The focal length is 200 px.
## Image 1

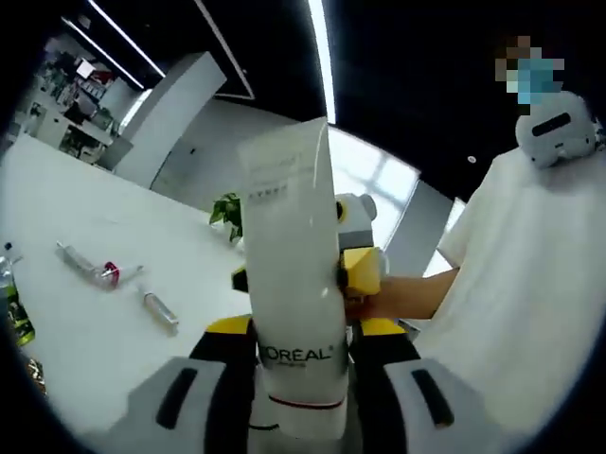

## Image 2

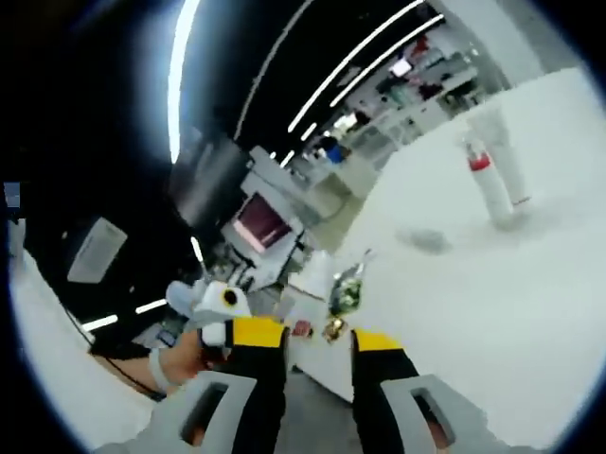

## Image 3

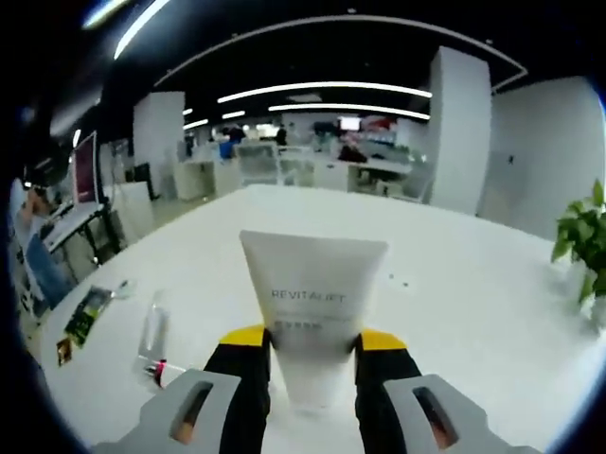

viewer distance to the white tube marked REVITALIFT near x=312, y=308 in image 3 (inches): 3.2
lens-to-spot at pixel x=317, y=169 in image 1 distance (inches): 3.7
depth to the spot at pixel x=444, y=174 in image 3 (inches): 81.1
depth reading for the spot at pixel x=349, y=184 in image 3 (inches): 87.8
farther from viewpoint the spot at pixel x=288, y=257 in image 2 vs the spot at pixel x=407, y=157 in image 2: spot at pixel x=407, y=157 in image 2
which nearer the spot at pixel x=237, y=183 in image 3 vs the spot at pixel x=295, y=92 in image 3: spot at pixel x=237, y=183 in image 3
